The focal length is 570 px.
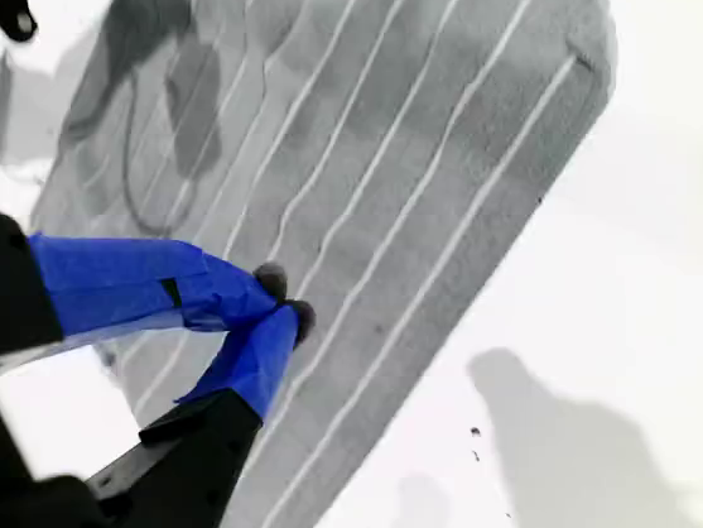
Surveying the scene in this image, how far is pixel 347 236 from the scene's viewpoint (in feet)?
0.804

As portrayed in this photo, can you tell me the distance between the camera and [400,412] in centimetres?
22.6

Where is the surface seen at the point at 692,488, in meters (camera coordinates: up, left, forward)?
(-0.065, -0.099, 0.169)

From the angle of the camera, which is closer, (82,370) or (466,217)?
(466,217)

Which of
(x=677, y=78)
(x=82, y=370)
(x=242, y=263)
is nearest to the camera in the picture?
(x=677, y=78)

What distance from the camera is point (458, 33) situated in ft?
0.723

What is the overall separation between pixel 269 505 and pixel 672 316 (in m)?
0.185

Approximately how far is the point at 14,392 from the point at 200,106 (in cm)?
28.2

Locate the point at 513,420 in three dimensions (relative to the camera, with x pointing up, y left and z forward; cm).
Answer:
(-5.4, -5.6, 20.1)

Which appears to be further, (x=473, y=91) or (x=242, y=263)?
(x=242, y=263)

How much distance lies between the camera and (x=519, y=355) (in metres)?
0.201

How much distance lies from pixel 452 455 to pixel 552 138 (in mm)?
119

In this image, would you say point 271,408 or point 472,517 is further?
point 271,408

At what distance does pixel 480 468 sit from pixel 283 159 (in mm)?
159

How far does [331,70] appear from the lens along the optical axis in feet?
0.843

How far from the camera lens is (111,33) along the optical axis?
37.2cm

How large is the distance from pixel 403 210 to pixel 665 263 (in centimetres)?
9.4

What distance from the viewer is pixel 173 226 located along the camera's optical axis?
1.051 ft

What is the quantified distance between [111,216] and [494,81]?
25.5 cm

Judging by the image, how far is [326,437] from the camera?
0.246 m

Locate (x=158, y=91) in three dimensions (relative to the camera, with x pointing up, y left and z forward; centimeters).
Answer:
(10.3, 11.5, 33.7)

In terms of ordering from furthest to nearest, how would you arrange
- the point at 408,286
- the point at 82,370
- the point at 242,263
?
the point at 82,370 > the point at 242,263 > the point at 408,286

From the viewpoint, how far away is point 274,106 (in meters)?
0.277
